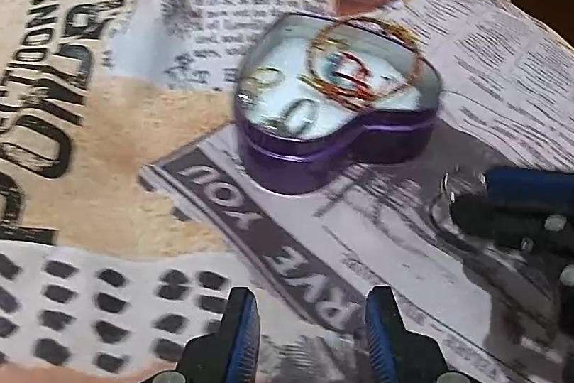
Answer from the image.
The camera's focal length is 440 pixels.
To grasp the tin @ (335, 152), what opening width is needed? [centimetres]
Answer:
9.3 centimeters
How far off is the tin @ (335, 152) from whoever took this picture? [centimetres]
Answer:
18.5 centimeters
